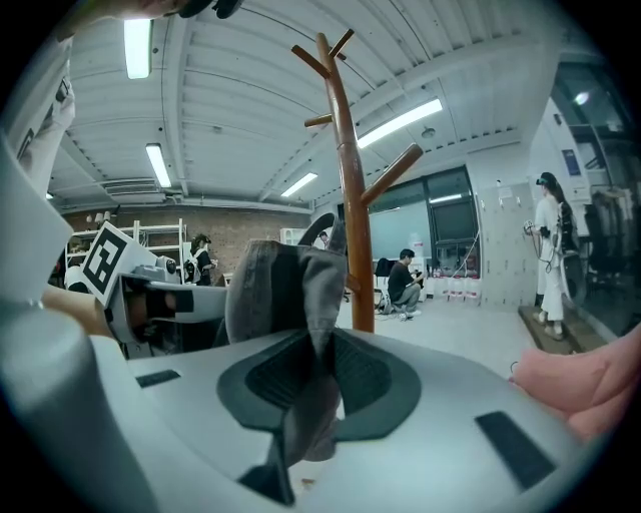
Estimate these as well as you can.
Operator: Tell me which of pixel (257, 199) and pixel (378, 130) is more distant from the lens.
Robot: Pixel (257, 199).
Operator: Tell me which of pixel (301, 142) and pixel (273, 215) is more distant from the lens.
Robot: Pixel (273, 215).
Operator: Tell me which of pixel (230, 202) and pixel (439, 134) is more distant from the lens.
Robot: Pixel (230, 202).
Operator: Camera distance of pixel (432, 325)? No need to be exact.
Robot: 1.6 m.
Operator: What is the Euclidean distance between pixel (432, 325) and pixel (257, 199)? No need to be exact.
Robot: 4.6 m.
